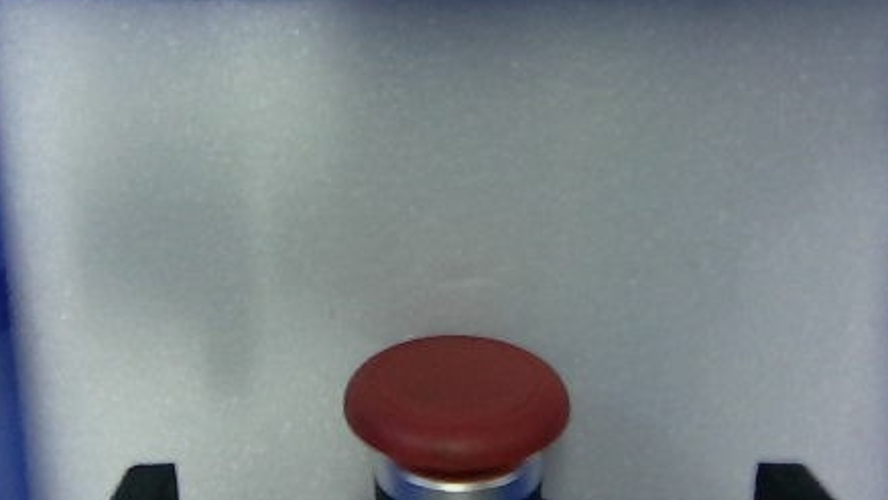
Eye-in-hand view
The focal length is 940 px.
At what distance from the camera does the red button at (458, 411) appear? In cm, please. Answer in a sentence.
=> Its depth is about 15.4 centimetres.
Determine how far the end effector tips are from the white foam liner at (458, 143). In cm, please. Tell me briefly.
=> 5.9 centimetres in a straight line.
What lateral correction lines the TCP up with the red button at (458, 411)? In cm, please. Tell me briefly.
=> Approximately 0.3 centimetres to the left.
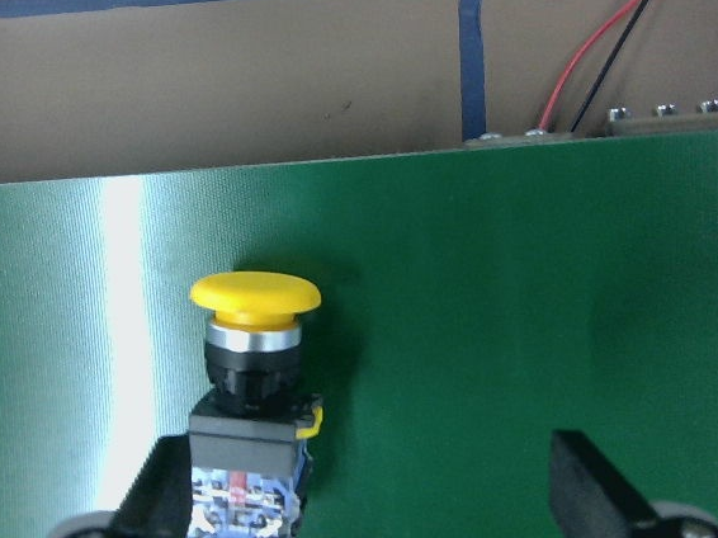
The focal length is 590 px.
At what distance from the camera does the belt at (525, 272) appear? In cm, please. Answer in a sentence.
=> Its depth is about 19.0 centimetres.
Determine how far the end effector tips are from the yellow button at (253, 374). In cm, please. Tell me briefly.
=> 4.0 centimetres in a straight line.
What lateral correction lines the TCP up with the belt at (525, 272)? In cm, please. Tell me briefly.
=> Approximately 5.3 centimetres to the right.
